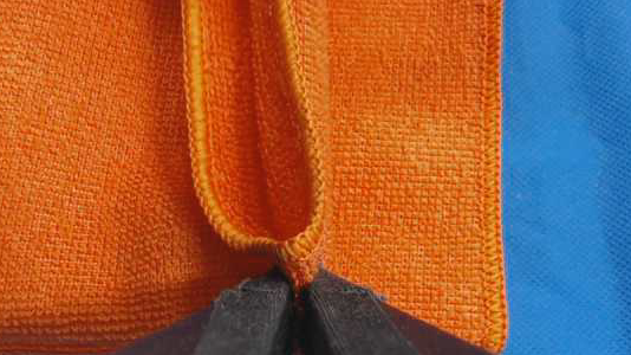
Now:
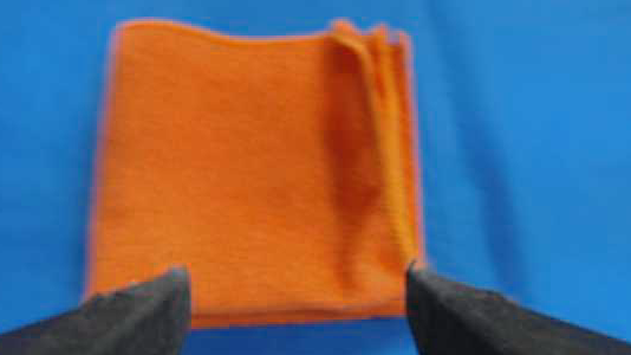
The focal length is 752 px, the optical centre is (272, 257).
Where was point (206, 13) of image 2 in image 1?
out of view
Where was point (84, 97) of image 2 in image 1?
out of view
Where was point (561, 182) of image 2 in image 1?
out of view
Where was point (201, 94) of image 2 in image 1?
out of view
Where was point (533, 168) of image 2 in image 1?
out of view
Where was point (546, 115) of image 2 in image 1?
out of view
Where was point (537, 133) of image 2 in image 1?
out of view
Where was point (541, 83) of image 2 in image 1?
out of view
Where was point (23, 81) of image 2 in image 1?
out of view
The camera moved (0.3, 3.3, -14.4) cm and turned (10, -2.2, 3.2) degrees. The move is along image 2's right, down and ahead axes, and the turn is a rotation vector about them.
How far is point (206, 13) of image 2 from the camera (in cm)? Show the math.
Same point in image 1: out of view, so can't triangulate
Estimated depth ~ 40.5 cm
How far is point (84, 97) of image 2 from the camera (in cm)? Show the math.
Same point in image 1: out of view, so can't triangulate
Estimated depth ~ 38.9 cm
